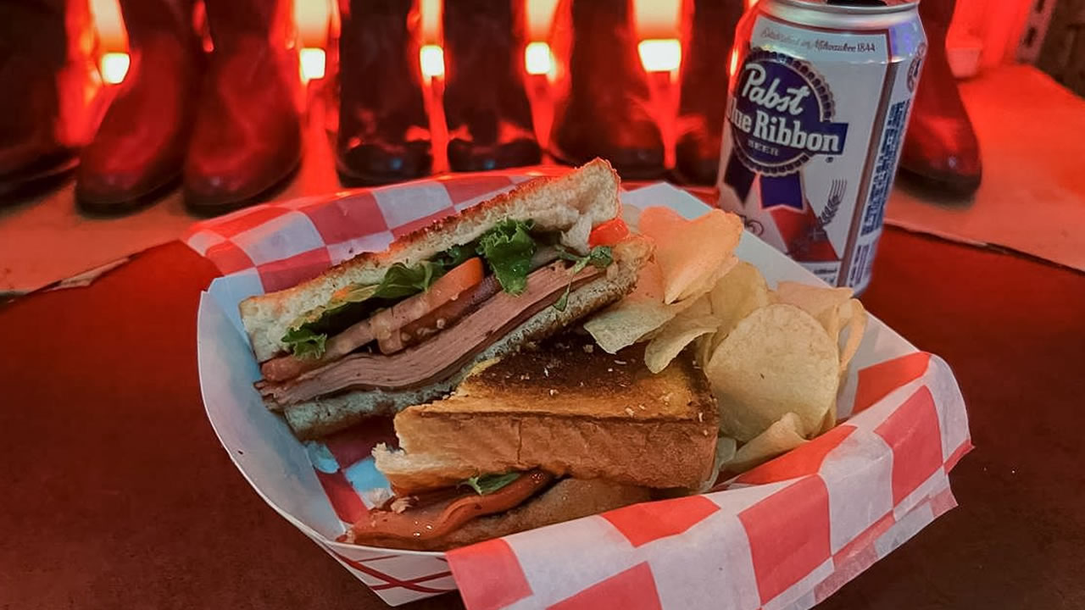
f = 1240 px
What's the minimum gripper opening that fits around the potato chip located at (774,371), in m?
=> ~0.042 m
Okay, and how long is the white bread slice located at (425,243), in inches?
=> ~5.2 in
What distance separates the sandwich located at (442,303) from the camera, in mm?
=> ~403 mm
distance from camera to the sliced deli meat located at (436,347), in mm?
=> ~408 mm
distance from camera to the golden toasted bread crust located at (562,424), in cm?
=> ~36.4 cm
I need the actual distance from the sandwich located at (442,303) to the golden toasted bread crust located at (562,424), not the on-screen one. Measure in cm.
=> ~6.5 cm
